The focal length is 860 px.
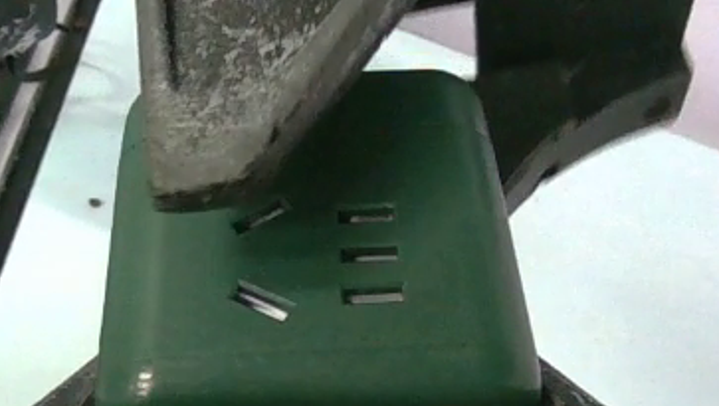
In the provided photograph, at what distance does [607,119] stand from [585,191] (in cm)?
52.8

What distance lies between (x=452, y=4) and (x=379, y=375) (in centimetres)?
12.4

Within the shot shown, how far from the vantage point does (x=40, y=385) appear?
0.44 metres

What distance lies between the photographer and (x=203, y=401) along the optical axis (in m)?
0.10

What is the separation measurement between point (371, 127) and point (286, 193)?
0.02 meters

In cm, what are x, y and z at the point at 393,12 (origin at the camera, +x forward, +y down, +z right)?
(10.3, -2.2, 0.4)

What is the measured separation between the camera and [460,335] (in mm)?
104

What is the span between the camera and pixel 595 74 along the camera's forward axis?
8.18 inches

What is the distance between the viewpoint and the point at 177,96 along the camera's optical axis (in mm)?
99

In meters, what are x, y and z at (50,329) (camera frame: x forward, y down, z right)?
(0.465, 0.071, -0.172)

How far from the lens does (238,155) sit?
95mm

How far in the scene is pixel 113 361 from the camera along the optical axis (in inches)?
4.03

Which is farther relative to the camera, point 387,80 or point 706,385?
point 706,385

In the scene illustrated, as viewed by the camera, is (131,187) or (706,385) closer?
(131,187)

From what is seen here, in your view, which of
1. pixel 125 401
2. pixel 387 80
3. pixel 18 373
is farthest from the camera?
pixel 18 373

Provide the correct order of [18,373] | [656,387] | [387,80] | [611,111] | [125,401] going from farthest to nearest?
[656,387] → [18,373] → [611,111] → [387,80] → [125,401]

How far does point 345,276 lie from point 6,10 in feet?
1.21

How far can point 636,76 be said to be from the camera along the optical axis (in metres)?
0.21

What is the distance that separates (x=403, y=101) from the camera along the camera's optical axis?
12.6cm

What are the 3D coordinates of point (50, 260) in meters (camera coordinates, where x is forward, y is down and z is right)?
(0.489, 0.034, -0.181)

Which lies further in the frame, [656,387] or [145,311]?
[656,387]

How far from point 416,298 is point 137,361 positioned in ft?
0.12
